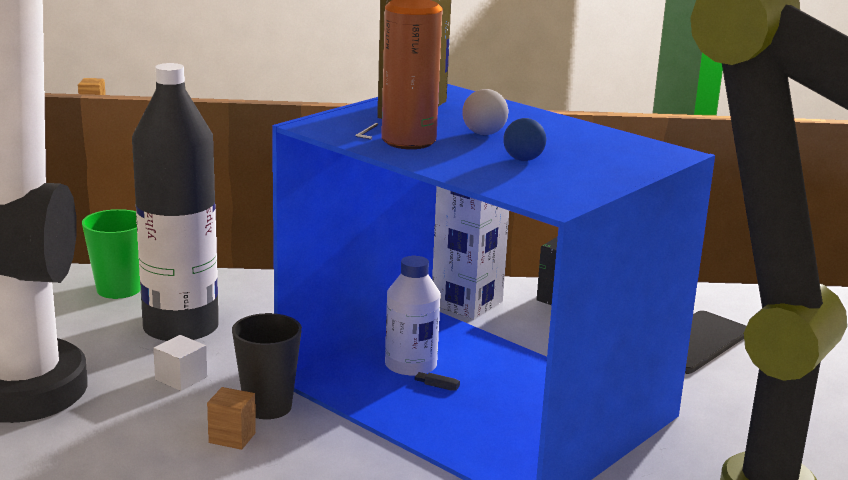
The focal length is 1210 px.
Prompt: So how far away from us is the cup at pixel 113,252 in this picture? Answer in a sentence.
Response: The distance between the lens and the cup at pixel 113,252 is 1.45m.

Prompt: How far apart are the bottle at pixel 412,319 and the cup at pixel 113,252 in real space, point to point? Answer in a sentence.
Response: The bottle at pixel 412,319 and the cup at pixel 113,252 sit about 0.40m from each other.

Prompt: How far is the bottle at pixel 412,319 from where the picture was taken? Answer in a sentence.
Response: The distance from the camera to the bottle at pixel 412,319 is 1.30m.

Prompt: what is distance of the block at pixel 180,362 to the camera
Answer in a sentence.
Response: The block at pixel 180,362 lies at roughly 1.27m from the camera.

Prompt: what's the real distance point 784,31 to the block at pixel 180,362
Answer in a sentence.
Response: The Euclidean distance from point 784,31 to the block at pixel 180,362 measures 0.69m.

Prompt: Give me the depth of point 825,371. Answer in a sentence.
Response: Point 825,371 has a depth from the camera of 1.38m.

